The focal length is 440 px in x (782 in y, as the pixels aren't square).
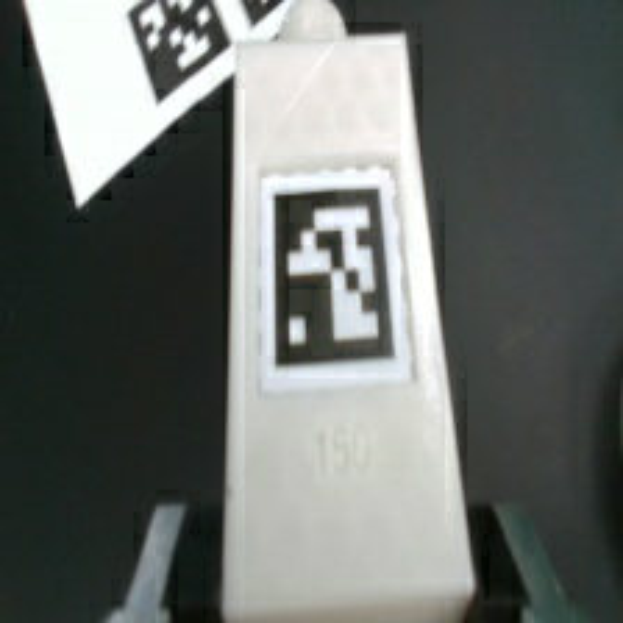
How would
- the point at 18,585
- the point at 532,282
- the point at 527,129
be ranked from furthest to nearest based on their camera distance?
the point at 527,129 > the point at 532,282 > the point at 18,585

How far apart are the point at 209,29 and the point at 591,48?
23.3cm

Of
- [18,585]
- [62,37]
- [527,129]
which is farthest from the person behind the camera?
[62,37]

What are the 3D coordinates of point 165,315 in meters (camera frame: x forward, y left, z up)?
(0.230, 0.079, -0.003)

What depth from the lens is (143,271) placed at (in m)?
0.237

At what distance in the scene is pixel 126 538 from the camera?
20.3cm

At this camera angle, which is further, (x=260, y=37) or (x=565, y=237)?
(x=260, y=37)

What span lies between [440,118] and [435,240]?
4.7 cm

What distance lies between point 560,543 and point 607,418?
44mm

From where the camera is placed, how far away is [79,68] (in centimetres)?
27.3

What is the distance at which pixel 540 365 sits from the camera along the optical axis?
0.709ft

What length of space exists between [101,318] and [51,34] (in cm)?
12.6

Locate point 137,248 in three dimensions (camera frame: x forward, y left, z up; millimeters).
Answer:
(241, 97, 18)

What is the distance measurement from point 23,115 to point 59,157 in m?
0.032

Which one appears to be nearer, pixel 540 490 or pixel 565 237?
pixel 540 490

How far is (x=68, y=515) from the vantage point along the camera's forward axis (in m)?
0.207

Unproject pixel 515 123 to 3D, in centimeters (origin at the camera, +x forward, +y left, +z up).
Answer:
(25.3, -11.5, 5.9)

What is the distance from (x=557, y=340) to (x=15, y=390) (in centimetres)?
27.2

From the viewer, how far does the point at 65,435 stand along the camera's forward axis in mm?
216

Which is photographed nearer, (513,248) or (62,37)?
(513,248)

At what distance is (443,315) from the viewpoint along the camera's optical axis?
224mm

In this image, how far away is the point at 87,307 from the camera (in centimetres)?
23.3

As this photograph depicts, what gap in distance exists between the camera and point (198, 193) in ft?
0.815
